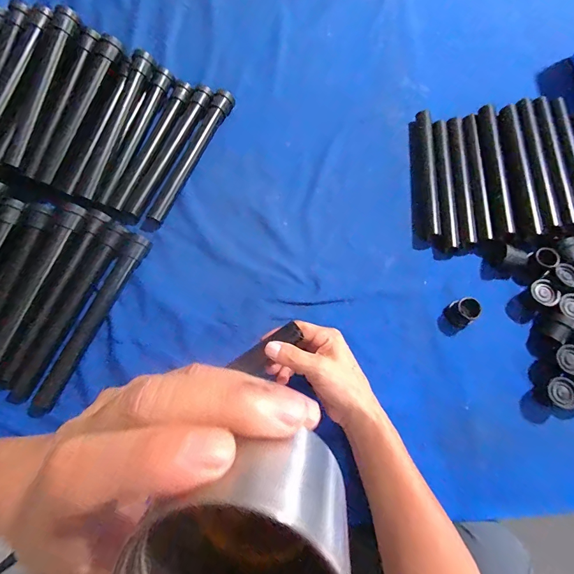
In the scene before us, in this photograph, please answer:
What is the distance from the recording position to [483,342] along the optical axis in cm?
46.9

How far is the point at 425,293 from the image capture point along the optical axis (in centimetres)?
49.0

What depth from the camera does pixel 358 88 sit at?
1.942 feet

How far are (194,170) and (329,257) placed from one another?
247 mm

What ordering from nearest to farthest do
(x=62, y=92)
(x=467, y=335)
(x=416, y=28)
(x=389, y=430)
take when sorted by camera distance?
(x=389, y=430) → (x=467, y=335) → (x=62, y=92) → (x=416, y=28)

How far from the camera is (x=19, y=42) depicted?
0.525 m

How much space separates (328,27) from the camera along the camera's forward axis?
63.0cm

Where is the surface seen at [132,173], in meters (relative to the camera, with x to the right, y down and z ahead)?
(-0.233, -0.171, 0.541)

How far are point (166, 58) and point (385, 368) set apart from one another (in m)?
0.633

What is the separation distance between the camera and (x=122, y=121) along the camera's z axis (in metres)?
0.547

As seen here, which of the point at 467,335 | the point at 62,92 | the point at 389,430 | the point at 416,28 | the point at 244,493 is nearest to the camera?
the point at 244,493

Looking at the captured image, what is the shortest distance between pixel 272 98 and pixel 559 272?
0.496 metres

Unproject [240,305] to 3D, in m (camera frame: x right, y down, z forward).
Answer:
(-0.064, 0.026, 0.501)

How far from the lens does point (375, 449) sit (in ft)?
1.228

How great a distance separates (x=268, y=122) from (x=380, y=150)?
0.186 metres

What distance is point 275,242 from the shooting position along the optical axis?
0.517m

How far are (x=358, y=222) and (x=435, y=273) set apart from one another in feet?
0.424

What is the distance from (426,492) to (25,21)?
811mm

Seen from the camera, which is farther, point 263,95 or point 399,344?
point 263,95

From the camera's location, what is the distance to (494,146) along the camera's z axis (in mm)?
537

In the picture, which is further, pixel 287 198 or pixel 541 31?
pixel 541 31

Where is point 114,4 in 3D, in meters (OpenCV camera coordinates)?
(-0.325, -0.532, 0.678)

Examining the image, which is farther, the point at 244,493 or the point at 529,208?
the point at 529,208
